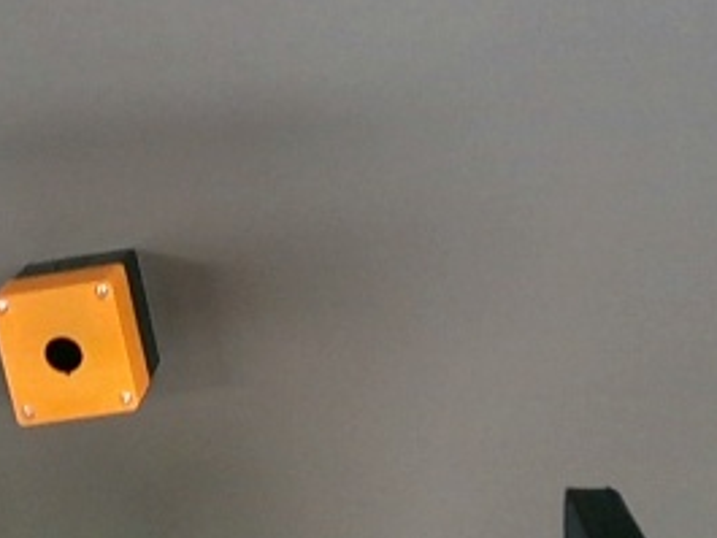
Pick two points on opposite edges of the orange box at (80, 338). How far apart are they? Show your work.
Real size ≈ 8.5 cm
Edge pixels: (1, 354), (150, 325)
Size in the image = √((150 − 1)² + (354 − 325)²) = 152 px
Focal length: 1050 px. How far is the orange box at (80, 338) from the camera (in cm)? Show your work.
Distance from the camera = focal length × real size ÷ size in the image = 1050 × 8.5 ÷ 152 = 58.7 cm
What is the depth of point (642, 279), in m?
0.626
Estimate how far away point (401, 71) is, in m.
0.609
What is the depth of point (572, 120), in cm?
61.0
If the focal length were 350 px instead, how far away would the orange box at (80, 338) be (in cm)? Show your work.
Distance from the camera = focal length × real size ÷ size in the image = 350 × 8.5 ÷ 152 = 19.6 cm
